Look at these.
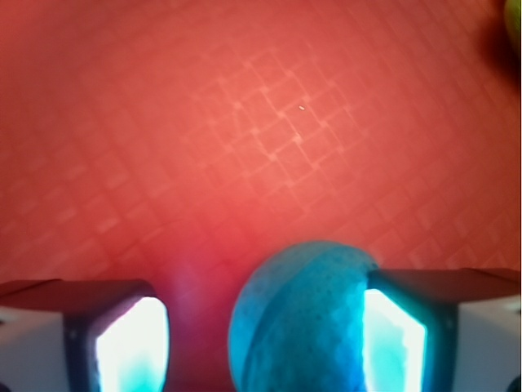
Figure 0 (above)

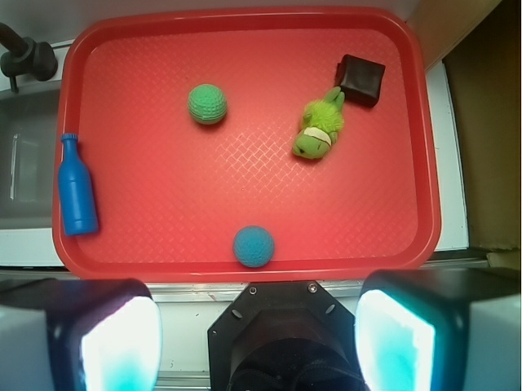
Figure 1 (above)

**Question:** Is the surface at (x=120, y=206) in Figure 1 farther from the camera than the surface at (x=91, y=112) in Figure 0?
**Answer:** yes

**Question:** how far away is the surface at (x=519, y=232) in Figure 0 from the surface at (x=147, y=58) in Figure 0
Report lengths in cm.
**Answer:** 16.2 centimetres

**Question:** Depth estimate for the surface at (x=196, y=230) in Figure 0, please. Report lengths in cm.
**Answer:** 9.3 centimetres

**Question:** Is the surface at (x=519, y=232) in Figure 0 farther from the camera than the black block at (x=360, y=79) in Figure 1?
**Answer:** no

